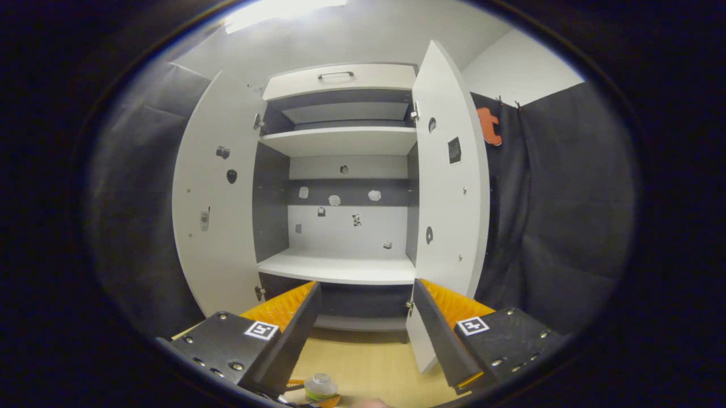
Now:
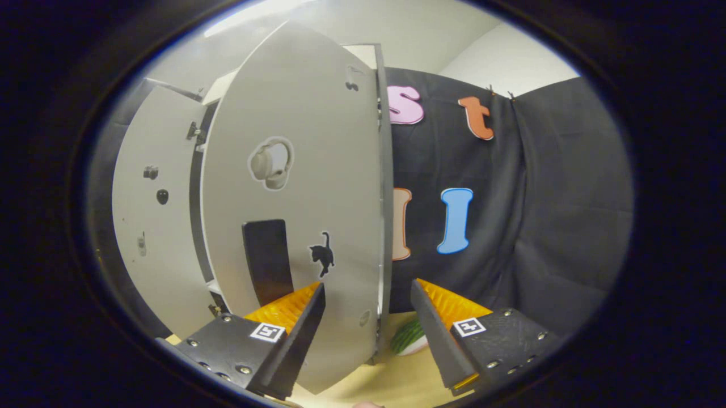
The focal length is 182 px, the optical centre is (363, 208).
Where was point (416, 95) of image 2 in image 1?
hidden
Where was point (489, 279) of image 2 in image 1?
[500, 269]
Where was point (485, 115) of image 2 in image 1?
[495, 124]
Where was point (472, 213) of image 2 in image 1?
hidden
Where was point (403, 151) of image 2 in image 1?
hidden
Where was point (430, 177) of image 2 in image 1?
hidden
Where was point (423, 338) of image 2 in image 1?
hidden
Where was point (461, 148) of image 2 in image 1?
hidden
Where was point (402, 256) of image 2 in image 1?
hidden
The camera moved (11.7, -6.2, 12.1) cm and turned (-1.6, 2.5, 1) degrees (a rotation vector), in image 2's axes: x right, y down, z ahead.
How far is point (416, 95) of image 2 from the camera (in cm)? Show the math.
Same point in image 1: hidden, so can't triangulate
Depth by eye ≈ 66.7 cm
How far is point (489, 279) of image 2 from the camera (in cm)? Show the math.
Same point in image 1: (500, 269)
Lens distortion: too large to triangulate
Depth by eye ≈ 77.2 cm
